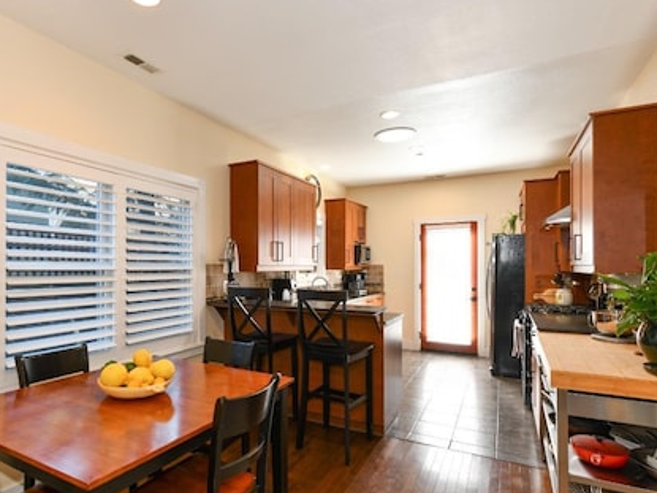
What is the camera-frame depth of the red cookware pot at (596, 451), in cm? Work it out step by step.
Edge pixels: (570, 444), (630, 457)
True size across the line of sight ≈ 28.6 cm
Size in pixels = √((630 - 570)² + (457 - 444)²) = 61 px
Focal length ≈ 410 px
Distance from the camera = focal length × true size / size in pixels = 410 × 28.6 / 61 = 192.2 cm
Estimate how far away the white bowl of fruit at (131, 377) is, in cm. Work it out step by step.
Edge pixels: (102, 391), (173, 362)
True size across the line of sight ≈ 34.3 cm
Size in pixels = √((173 - 102)² + (391 - 362)²) = 77 px
Distance from the camera = focal length × true size / size in pixels = 410 × 34.3 / 77 = 182.6 cm
